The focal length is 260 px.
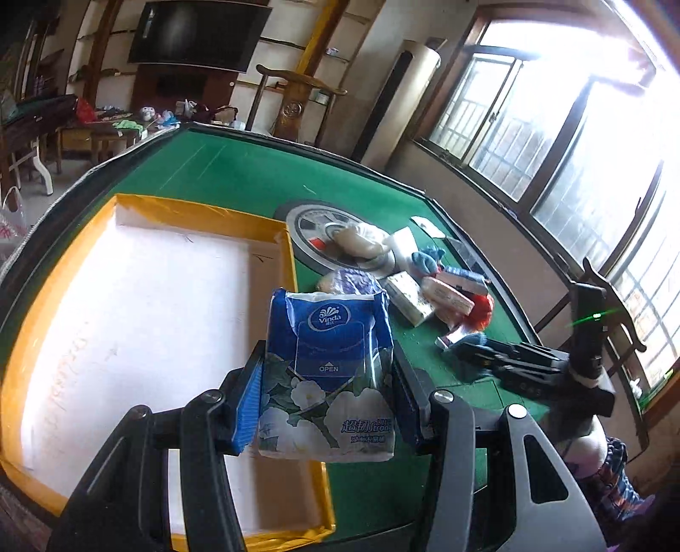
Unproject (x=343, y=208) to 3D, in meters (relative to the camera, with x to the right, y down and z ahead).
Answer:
(0.031, -0.140, 0.499)

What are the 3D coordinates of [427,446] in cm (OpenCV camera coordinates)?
(3.0, 4.9, 6.3)

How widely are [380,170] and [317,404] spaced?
230.2cm

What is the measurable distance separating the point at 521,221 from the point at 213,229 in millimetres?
1419

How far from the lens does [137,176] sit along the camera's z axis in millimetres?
329

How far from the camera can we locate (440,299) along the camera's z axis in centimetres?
33.4

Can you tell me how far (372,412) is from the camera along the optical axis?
0.09 m

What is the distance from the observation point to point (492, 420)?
0.215 ft

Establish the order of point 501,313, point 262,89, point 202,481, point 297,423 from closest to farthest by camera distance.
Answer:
point 202,481, point 297,423, point 501,313, point 262,89

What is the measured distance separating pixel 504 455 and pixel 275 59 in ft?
8.41

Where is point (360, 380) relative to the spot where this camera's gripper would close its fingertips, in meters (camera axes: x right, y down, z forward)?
(0.013, 0.004, -0.035)

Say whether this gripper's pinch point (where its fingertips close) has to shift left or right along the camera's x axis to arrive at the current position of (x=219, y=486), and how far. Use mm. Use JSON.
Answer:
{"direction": "left", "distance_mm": 25}

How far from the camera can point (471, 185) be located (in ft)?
4.46

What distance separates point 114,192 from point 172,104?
232.5 cm

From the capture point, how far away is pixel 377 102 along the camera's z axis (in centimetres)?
174.2

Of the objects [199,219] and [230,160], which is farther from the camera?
[230,160]

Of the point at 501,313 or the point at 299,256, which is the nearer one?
the point at 299,256

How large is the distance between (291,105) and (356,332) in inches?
49.21

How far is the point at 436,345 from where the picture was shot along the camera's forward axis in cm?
30.5

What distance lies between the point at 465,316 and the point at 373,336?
0.30 metres

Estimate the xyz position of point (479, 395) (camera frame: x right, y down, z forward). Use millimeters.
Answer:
(195, 147, 274)

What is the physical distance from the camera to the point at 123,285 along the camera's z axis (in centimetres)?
19.2

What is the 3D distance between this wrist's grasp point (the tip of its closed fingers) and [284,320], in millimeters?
33

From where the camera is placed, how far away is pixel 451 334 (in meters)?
0.31

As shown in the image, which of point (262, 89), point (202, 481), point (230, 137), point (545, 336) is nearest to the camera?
point (202, 481)

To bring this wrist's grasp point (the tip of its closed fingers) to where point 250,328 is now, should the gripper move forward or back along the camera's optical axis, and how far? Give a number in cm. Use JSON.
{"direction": "forward", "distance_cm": 9.5}

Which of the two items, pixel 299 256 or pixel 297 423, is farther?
pixel 299 256
